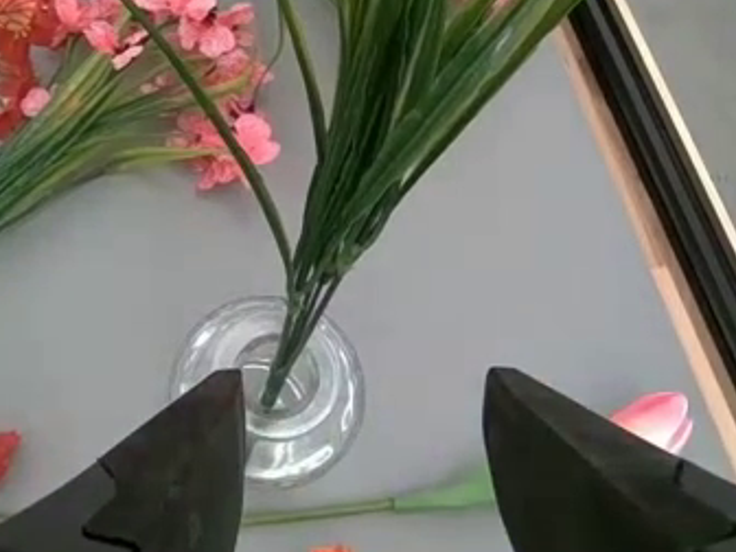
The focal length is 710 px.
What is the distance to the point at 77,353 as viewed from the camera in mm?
316

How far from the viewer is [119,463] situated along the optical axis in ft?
0.233

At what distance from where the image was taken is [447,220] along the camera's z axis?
0.388m

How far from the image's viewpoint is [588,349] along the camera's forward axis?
0.380m

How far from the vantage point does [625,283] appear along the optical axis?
400 millimetres

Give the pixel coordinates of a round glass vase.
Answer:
(268,384)

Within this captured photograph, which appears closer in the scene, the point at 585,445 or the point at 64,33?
the point at 585,445

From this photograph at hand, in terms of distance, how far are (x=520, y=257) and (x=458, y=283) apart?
39 millimetres

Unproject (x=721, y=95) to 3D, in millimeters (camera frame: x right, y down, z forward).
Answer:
(811, -417, 1717)

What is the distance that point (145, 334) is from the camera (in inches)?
12.87

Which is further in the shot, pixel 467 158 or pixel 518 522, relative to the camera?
pixel 467 158

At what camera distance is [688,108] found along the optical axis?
1679 mm

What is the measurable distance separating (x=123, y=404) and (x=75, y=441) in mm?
26

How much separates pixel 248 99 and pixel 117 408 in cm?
17.3

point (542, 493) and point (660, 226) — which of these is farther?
point (660, 226)

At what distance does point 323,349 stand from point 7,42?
0.220m

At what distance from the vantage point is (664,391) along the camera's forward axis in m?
0.382

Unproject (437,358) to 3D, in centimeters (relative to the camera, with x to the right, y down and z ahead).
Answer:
(3.3, 4.1, 35.9)
